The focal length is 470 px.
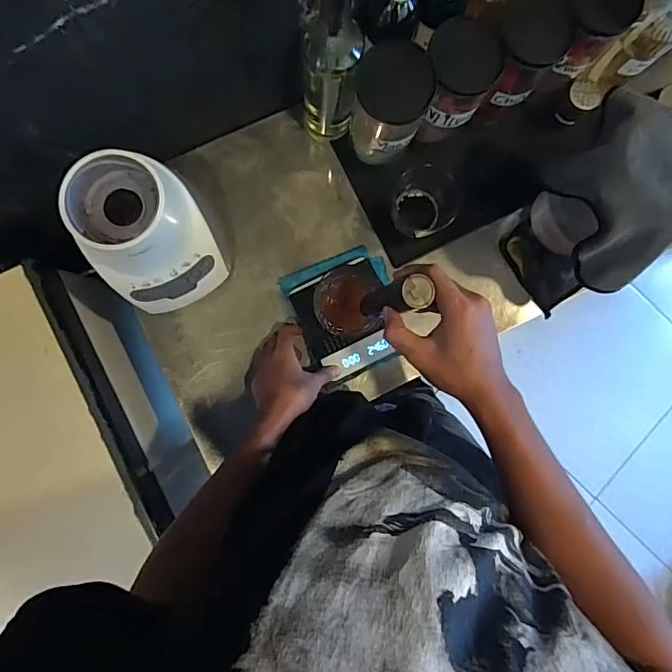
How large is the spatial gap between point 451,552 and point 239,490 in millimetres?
249

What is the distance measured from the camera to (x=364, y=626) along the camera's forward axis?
0.711 ft

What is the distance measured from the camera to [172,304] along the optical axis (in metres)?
0.65

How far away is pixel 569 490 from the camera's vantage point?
39.3cm

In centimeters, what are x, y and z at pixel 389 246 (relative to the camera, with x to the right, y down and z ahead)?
(8.2, -14.2, 71.7)

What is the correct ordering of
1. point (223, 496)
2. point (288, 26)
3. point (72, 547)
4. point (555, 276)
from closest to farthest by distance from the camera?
point (223, 496)
point (288, 26)
point (72, 547)
point (555, 276)

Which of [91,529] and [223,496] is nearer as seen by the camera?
[223,496]

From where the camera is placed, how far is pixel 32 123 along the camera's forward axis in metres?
0.51

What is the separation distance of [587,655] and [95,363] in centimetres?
62.9

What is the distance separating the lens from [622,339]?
1582mm

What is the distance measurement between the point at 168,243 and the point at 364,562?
0.44 m

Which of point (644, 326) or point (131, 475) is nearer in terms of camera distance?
point (131, 475)

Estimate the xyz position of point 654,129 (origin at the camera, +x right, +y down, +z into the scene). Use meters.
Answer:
(0.341, -0.224, 0.485)

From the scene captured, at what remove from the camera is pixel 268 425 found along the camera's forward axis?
1.786 feet

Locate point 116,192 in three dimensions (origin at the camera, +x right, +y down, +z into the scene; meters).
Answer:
(-0.253, -0.168, 0.533)

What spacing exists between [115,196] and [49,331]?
0.695 feet

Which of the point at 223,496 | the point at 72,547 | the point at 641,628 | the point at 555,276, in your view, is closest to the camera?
the point at 641,628

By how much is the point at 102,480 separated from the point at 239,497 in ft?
0.84

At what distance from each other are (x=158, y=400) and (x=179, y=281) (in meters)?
0.34

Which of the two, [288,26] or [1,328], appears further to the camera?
[1,328]

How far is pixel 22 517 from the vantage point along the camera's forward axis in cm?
62.0

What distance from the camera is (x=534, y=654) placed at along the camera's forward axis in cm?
22.5

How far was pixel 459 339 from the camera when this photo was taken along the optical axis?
0.40 meters
